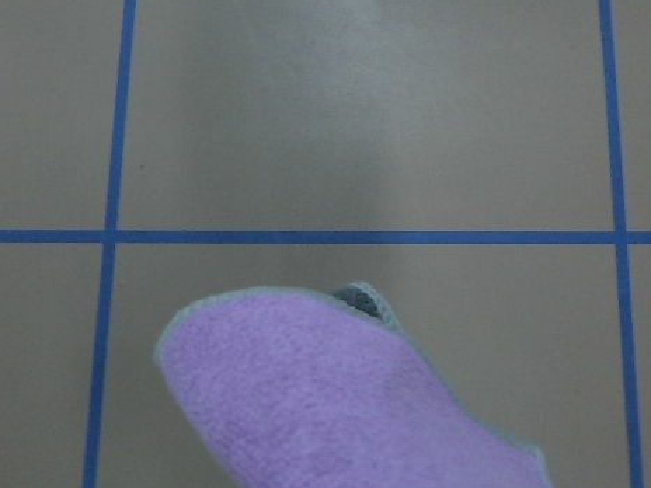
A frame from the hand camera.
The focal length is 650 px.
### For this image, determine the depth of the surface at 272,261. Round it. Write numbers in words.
twenty inches

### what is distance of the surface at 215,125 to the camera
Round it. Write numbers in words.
twenty-one inches

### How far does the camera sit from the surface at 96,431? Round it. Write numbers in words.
nineteen inches

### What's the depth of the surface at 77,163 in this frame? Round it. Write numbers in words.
twenty-one inches

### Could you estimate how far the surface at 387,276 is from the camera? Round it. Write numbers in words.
twenty inches

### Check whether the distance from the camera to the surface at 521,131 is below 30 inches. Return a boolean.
true

